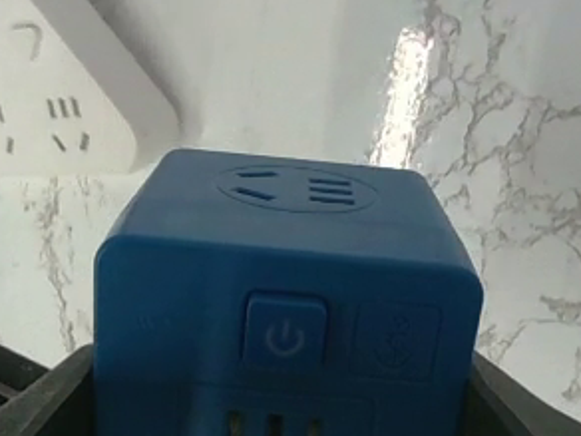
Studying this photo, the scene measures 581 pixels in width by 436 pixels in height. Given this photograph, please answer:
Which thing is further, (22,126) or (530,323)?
(22,126)

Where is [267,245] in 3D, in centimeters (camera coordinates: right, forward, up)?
(-0.3, 11.5, -0.4)

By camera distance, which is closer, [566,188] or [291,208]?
[291,208]

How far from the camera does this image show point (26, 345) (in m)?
0.391

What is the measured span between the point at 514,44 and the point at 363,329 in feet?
0.575

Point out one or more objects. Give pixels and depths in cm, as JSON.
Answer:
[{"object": "blue socket cube", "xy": [285, 351], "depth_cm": 11.8}]

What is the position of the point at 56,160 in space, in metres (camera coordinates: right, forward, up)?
(-0.099, 0.330, 0.024)

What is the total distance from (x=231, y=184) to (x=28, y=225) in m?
0.262

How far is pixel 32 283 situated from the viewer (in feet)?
1.256

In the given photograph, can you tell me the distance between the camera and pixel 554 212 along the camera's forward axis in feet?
0.867

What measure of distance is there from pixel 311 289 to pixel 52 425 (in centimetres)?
4.1

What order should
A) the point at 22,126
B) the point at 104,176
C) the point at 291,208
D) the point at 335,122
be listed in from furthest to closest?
the point at 104,176 → the point at 22,126 → the point at 335,122 → the point at 291,208

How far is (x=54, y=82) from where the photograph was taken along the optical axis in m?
0.311

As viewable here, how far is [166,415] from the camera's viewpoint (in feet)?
0.398

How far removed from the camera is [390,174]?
0.160m

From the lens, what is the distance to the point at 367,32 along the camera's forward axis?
0.286 m

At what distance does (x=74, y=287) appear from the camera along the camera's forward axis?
1.215ft

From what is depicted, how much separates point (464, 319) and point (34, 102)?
250 mm
